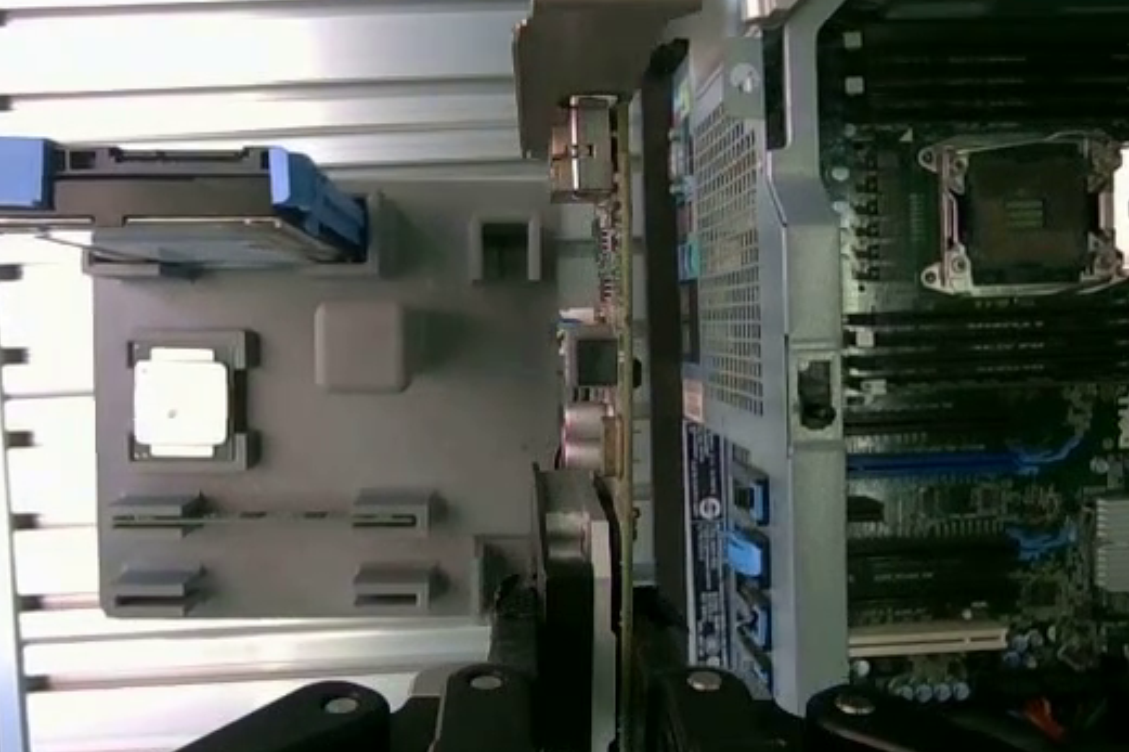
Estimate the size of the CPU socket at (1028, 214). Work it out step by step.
True span ≈ 8.1 cm
Endpoints: (941, 217), (1112, 212)
Span in pixels = sqrt((1112 - 941)^2 + (217 - 212)^2) = 171 px
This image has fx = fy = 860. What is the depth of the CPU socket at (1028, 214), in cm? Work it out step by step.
Distance from the camera = focal length * true span / span in pixels = 860 * 8.1 / 171 = 40.7 cm
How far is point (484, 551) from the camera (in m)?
0.39
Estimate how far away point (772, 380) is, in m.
0.26
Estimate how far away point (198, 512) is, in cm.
39.6
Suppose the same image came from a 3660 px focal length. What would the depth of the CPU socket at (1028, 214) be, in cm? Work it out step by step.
Distance from the camera = focal length * true span / span in pixels = 3660 * 8.1 / 171 = 173.4 cm
